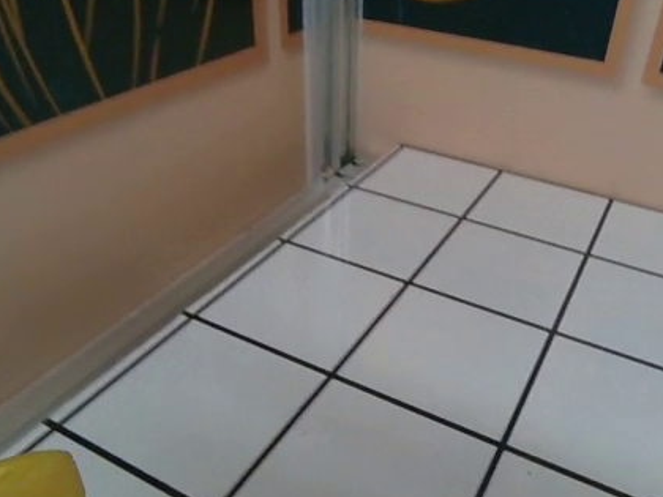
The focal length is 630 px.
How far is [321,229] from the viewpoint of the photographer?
47.9 cm

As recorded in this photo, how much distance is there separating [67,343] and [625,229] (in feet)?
1.36

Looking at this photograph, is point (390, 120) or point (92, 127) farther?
point (390, 120)

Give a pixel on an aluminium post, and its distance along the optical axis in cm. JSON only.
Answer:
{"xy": [333, 26], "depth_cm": 56.0}

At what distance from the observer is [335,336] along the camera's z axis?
0.38 metres

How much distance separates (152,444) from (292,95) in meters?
0.35

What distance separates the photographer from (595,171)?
0.52 metres

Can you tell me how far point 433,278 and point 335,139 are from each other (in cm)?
24.1

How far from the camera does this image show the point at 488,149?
1.840ft

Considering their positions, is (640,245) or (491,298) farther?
(640,245)

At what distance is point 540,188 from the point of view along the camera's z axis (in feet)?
1.75

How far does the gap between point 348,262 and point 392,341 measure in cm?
8.7

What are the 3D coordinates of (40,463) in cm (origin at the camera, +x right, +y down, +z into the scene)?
(-4.1, 3.0, 9.1)

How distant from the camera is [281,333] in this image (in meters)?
0.38

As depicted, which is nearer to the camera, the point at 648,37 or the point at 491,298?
the point at 491,298

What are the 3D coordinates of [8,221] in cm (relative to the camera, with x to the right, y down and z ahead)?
(-17.8, -1.5, 36.1)

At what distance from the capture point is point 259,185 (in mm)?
557

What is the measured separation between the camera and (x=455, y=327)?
0.38 metres
